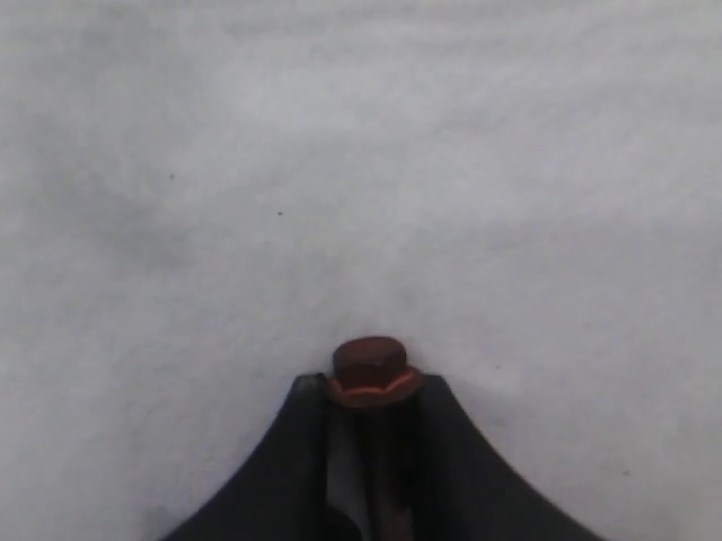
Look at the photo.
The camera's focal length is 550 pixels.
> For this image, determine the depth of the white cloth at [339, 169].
10.8 cm
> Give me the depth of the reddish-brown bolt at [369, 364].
10.3 cm
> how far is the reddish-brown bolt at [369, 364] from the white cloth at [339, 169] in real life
3.8 cm
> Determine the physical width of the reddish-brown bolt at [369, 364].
1.6 cm
